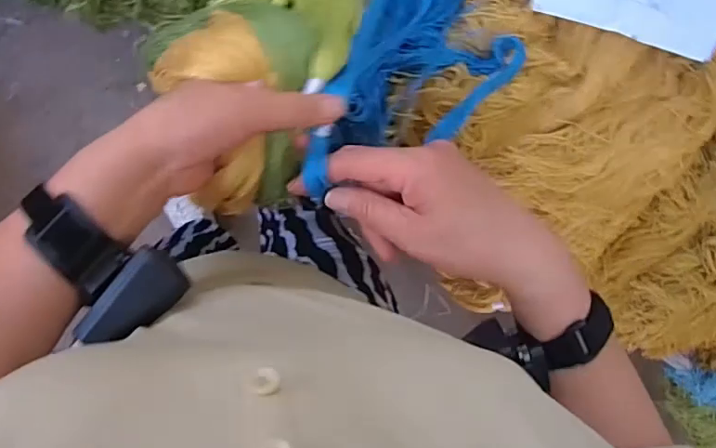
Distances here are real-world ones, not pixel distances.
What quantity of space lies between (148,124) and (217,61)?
5.7 cm

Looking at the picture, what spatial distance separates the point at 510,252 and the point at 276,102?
0.16 m

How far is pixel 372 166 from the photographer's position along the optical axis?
0.33 meters

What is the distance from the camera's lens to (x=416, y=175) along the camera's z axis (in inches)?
12.82

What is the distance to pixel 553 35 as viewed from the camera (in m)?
0.54

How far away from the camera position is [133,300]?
0.29 metres

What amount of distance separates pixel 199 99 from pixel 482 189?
0.537 ft

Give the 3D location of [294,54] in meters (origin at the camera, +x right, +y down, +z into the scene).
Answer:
(-0.036, -0.101, 0.329)

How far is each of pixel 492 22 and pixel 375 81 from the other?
0.13 m

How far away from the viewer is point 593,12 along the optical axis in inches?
19.26

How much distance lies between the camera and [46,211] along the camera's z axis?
272 millimetres

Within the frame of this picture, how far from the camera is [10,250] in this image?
0.26m

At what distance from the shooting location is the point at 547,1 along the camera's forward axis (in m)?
0.49

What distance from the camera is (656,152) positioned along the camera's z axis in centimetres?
55.3

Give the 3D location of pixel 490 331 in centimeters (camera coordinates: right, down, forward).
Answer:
(8.1, 6.4, 33.4)

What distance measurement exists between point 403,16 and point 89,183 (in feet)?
1.14

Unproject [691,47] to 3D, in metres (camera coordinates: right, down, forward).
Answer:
(0.335, -0.161, 0.474)
